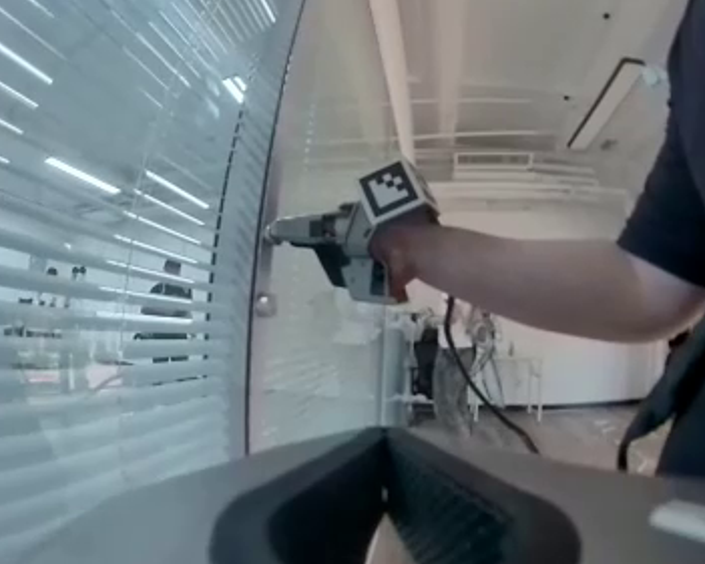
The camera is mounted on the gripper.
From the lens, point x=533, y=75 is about 83.3 in away.
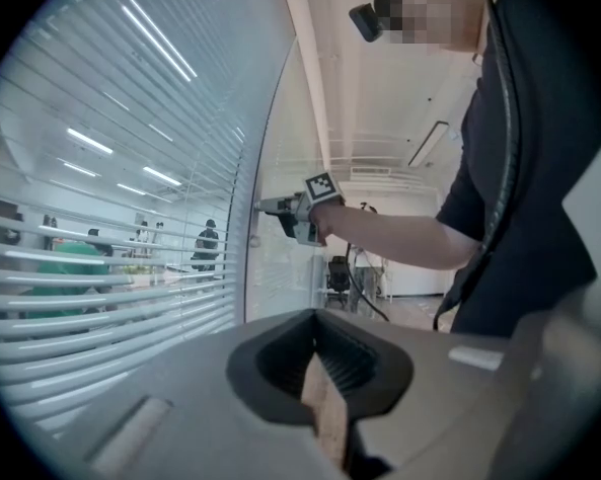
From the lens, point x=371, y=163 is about 119.4 in away.
